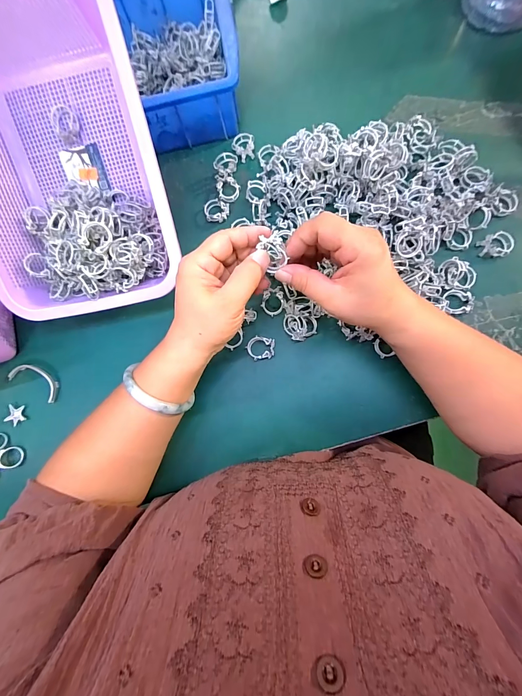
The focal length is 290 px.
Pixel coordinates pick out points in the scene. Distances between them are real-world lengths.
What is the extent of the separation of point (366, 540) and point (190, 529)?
0.386 ft

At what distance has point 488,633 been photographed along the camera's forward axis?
0.472 feet

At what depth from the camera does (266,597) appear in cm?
15.9

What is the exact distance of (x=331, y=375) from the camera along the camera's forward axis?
0.315 metres

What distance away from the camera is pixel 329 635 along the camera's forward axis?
0.482ft

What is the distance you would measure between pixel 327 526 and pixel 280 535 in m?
0.033

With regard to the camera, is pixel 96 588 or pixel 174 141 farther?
pixel 174 141

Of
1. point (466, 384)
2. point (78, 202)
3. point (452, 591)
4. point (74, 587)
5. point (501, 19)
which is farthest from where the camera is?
point (501, 19)

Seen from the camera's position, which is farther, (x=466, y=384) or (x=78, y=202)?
(x=78, y=202)

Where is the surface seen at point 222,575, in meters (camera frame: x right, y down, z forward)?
(-0.023, 0.133, 0.167)

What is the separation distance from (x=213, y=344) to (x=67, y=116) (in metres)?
0.295

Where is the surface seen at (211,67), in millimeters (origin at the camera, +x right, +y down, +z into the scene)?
(-55, -313, 320)

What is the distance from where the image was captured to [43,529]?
0.206 m

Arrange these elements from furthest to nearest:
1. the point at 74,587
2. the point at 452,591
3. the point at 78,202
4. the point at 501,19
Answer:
the point at 501,19
the point at 78,202
the point at 74,587
the point at 452,591

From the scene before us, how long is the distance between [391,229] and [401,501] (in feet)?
0.844

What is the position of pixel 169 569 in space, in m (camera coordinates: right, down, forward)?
(-0.056, 0.134, 0.174)

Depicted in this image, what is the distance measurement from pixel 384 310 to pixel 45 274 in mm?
331

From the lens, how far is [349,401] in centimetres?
31.3

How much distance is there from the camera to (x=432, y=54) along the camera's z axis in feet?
1.179

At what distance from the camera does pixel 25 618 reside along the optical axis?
15.9 centimetres

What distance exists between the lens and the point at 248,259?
8.99 inches

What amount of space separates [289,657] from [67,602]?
0.445ft

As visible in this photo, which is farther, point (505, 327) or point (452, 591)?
point (505, 327)
